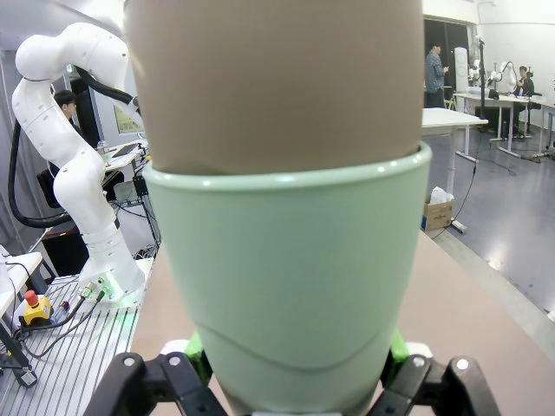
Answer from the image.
### I'm wondering how far the tan cup at 273,78 is from point 524,156.
1. 374.5 inches
2. 743.5 inches
3. 188.6 inches
3

### Give the depth of point 469,322 relative to the camera.
1. 4.8 inches
2. 15.6 inches
3. 28.3 inches
4. 8.7 inches
2

### Point 524,156 and point 296,389: which of them is farther from the lens?
1. point 296,389
2. point 524,156
2

### What's the camera's distance to the tan cup at 273,78?
1. 1.1 inches
2. 3.4 inches
3. 1.9 inches
3

